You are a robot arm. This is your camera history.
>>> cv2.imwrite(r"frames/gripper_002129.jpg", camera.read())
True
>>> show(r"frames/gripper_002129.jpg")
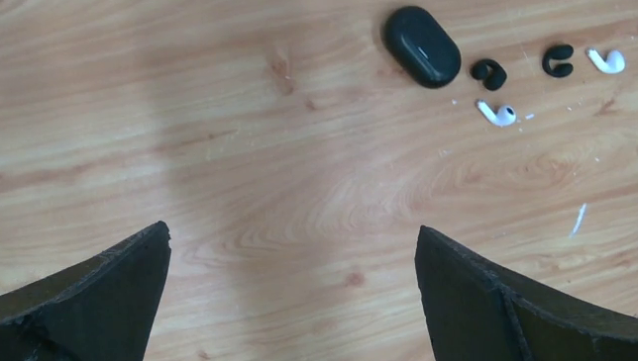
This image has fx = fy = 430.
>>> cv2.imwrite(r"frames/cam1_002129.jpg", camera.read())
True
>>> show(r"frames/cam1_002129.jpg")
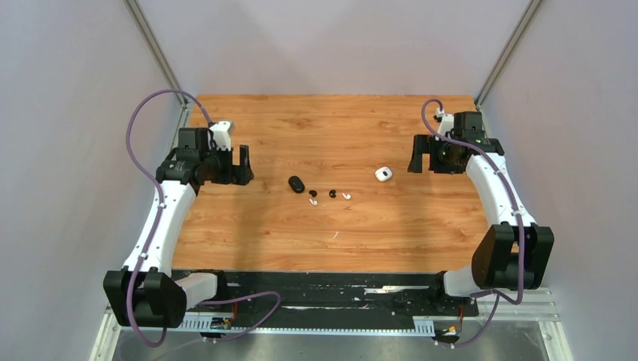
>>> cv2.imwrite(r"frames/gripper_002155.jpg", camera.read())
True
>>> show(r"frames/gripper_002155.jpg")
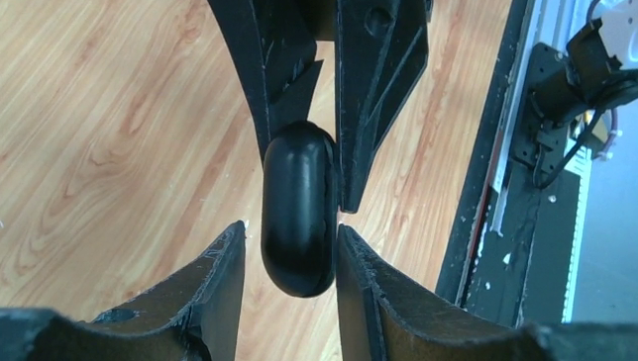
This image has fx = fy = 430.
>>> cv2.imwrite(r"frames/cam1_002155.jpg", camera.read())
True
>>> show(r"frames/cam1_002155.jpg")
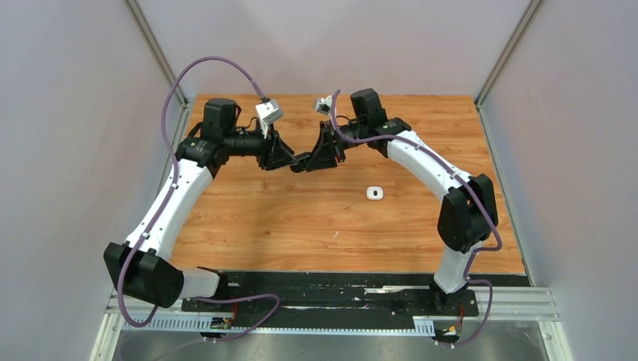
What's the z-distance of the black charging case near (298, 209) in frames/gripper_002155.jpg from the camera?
~15.0 centimeters
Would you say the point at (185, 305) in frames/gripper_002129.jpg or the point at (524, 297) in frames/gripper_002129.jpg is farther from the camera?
the point at (185, 305) in frames/gripper_002129.jpg
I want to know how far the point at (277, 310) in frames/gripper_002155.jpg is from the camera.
~40.9 centimeters
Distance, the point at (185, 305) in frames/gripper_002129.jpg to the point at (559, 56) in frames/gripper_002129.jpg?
~35.3 centimeters
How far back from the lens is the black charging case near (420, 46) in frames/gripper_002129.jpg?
~31.0 centimeters
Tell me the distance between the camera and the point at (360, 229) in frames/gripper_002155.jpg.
~46.1 centimeters
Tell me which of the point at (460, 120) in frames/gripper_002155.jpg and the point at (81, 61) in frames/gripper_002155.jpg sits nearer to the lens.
the point at (81, 61) in frames/gripper_002155.jpg
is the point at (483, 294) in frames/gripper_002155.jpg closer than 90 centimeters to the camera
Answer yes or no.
yes
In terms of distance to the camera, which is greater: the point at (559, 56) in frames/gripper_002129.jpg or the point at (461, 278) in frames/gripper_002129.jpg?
the point at (559, 56) in frames/gripper_002129.jpg
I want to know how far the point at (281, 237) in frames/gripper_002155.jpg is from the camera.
~15.0 centimeters
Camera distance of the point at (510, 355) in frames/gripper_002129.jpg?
~8.6 centimeters
